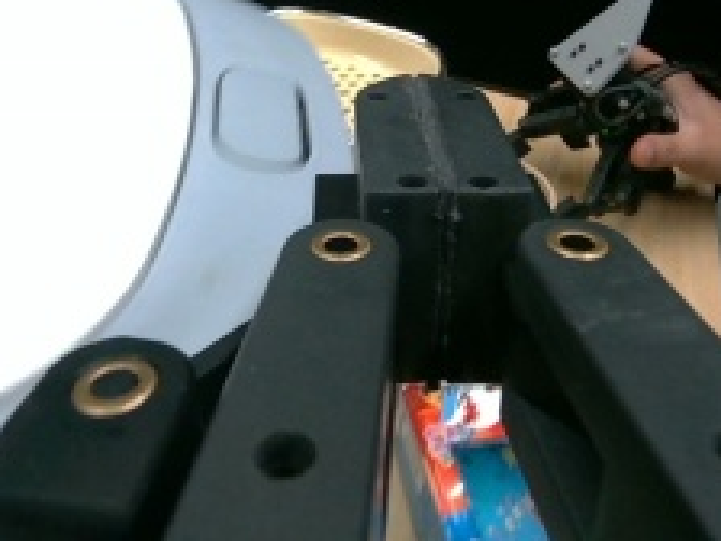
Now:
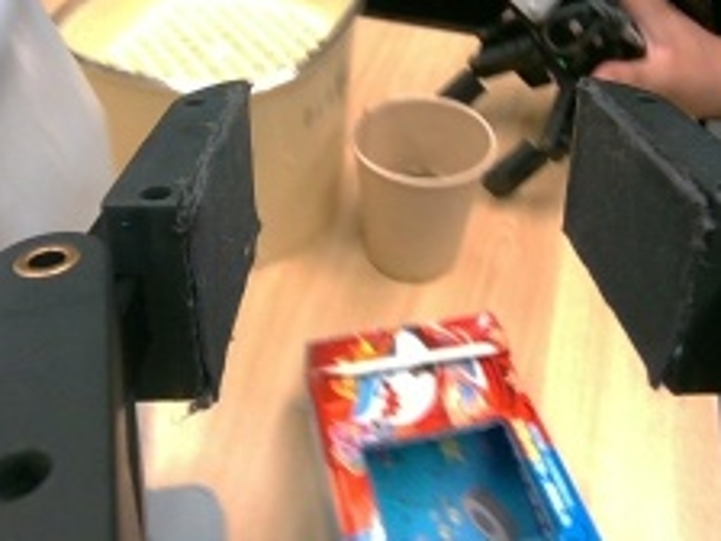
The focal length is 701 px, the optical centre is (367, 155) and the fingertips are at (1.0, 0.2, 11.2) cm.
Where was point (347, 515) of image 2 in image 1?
[443, 499]
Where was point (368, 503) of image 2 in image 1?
[459, 491]
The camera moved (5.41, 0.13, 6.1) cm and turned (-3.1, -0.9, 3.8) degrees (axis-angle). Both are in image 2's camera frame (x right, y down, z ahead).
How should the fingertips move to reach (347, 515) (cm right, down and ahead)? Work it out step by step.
Same point in image 1: (443, 499)
Lens distortion: small
Without the rotation = (443, 499) rotated by (3.1, 0.9, -3.8) degrees = (473, 448)
Shift in x = 473 - 347 = 126 px
Pixels from centre = 473 - 367 = 106 px
Depth = (focal length * move right - pixels from centre * move ahead) / shift = (701 * 5.41 - 106 * 6.1) / 126 = (3792.41 - 646.6) / 126 = 3145.81 / 126 = 25.0 cm
Right of the camera = (x - centre x) * depth / focal length = (347 - 367) * 25.0 / 701 = -0.7 cm
Down from the camera = (y - centre y) * depth / focal length = (515 - 155) * 25.0 / 701 = 12.8 cm
Offset = (right, down, depth) - fingertips = (-0.7, 12.8, 25.0) - (1.0, 0.2, 11.2) = (-1.7, 12.6, 13.8) cm
Between the fingers? no
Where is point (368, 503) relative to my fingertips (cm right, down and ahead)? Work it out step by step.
Same point in image 1: (459, 491)
Lens distortion: small
Without the rotation = (459, 491) rotated by (3.1, 0.9, -3.8) degrees = (488, 439)
Shift in x = 488 - 368 = 120 px
Pixels from centre = 488 - 367 = 121 px
Depth = (focal length * move right - pixels from centre * move ahead) / shift = (701 * 5.41 - 121 * 6.1) / 120 = (3792.41 - 738.1) / 120 = 3054.31 / 120 = 25.5 cm
Right of the camera = (x - centre x) * depth / focal length = (368 - 367) * 25.5 / 701 = 0.0 cm
Down from the camera = (y - centre y) * depth / focal length = (503 - 155) * 25.5 / 701 = 12.7 cm
Offset = (right, down, depth) - fingertips = (0.0, 12.7, 25.5) - (1.0, 0.2, 11.2) = (-1.0, 12.5, 14.3) cm
Between the fingers? no
